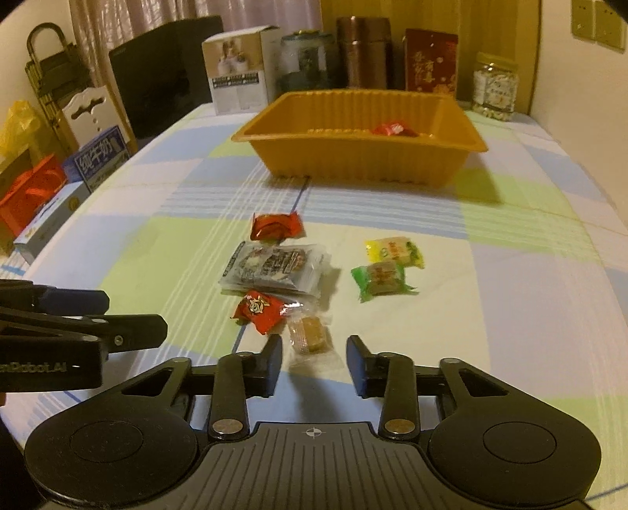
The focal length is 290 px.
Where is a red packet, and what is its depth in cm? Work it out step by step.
Location: (269, 227)
Opposite edges: (251, 228), (302, 224)
Size in the image = sqrt((302 - 251)**2 + (228 - 224)**2) = 51 px
True size ~ 4.6 cm
Depth = focal length * true size / size in the image = 290 * 4.6 / 51 = 26.2 cm
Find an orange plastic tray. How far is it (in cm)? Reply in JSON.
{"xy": [304, 144], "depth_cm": 28.4}
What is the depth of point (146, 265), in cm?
25.8
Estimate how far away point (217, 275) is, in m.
0.241
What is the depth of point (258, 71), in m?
0.472
